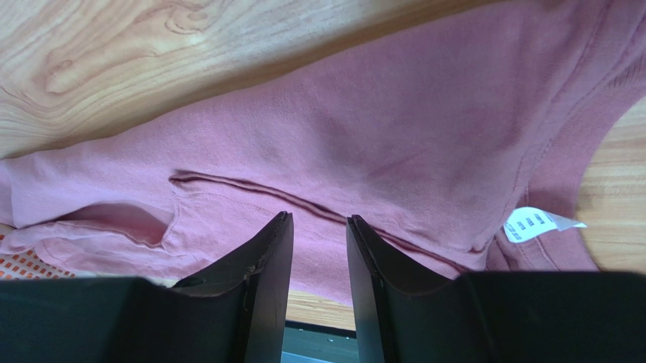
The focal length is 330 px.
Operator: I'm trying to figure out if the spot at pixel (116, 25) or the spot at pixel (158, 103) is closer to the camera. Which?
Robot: spot at pixel (116, 25)
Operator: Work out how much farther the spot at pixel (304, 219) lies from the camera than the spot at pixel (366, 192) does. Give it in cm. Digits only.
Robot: 3.6
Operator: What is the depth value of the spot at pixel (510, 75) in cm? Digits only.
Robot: 10.2
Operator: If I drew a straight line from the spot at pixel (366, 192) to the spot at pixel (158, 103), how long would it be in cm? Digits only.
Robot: 12.8
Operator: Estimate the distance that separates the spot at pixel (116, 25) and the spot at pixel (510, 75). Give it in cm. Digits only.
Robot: 16.9
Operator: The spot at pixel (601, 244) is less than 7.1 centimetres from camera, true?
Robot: no
